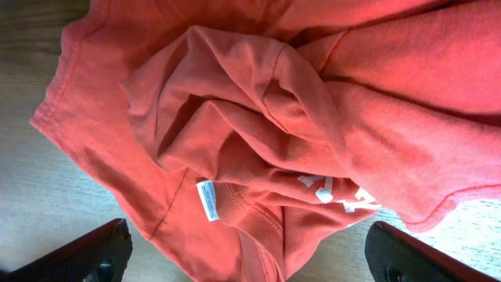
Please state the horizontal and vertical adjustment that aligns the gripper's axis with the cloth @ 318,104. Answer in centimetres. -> 3.6cm right, 3.3cm up
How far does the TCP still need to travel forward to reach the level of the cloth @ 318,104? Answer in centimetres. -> 5.6cm
